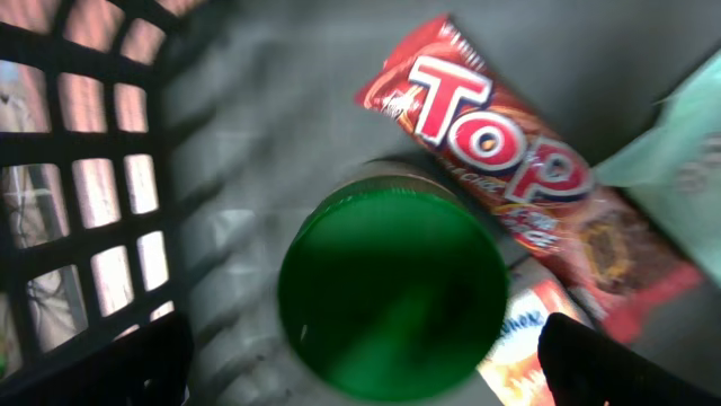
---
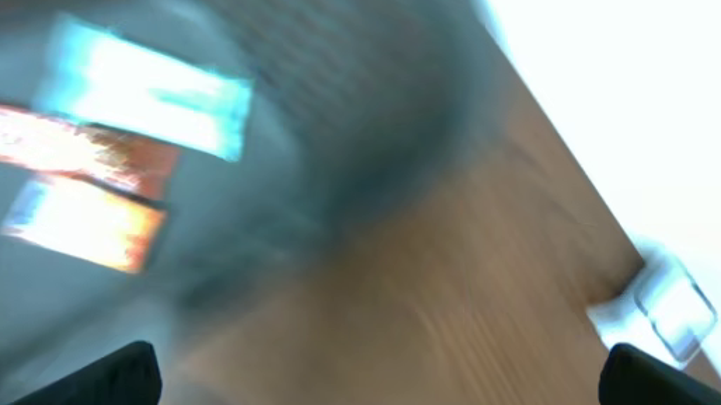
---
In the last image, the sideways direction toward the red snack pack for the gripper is left.
